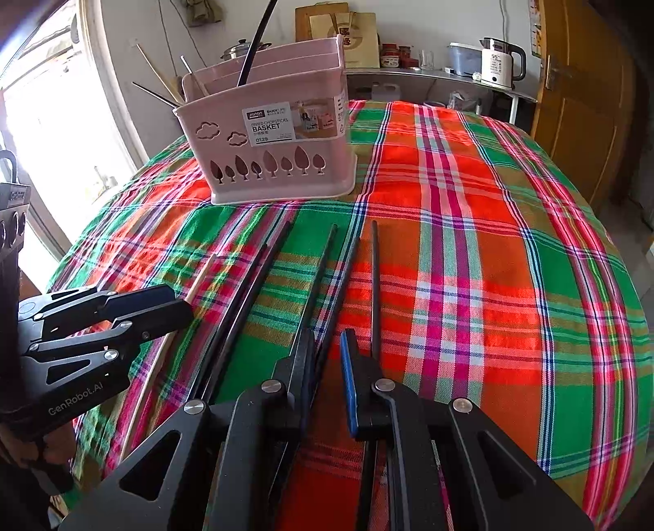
Measure the straight-line distance from pixel [372, 169] to the pink divided chopstick basket @ [274, 143]. [centimeters] Format: JSON
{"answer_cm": 10.2}
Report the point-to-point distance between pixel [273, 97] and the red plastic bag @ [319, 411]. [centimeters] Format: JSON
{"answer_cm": null}
What distance separates pixel [352, 220] from the camera? [centimeters] Format: JSON
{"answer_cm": 18.5}
When you look at this picture and think about how far things are from the camera, which would you say is nearer, pixel [437, 89] or pixel [449, 304]? Format: JSON
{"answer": "pixel [449, 304]"}
Give the pixel coordinates of the plaid cloth. Format: JSON
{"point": [491, 245]}
